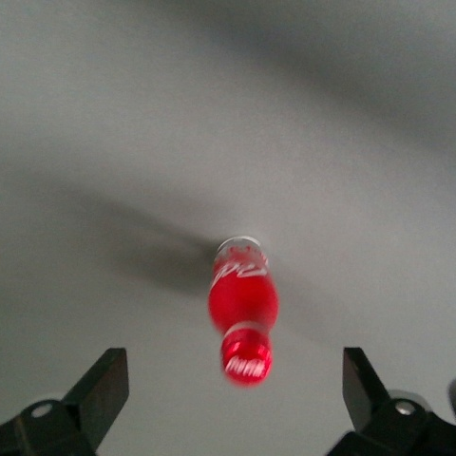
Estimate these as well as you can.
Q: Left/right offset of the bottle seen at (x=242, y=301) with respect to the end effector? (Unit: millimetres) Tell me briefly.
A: Roughly 2mm to the right.
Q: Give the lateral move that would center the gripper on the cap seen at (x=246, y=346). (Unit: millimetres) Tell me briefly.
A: Something like 6mm to the right.
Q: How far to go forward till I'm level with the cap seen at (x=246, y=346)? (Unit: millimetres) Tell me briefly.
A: Close to 29mm.
